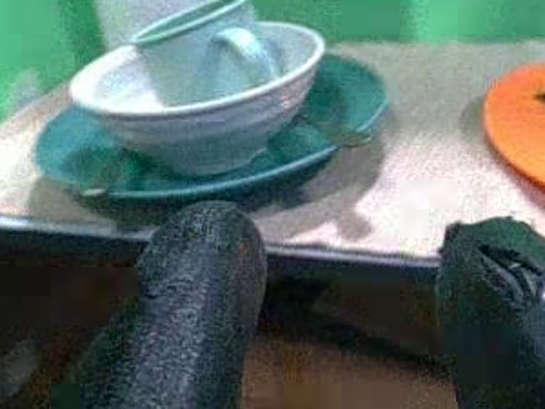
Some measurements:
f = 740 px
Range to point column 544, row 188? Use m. About 0.397 m
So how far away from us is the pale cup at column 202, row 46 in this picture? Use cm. About 42.0 cm
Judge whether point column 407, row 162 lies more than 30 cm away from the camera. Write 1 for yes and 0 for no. 1
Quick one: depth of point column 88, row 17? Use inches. About 27.0 in
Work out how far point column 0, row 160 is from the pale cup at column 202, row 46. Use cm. About 20.9 cm
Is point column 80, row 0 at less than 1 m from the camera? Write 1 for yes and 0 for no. 1
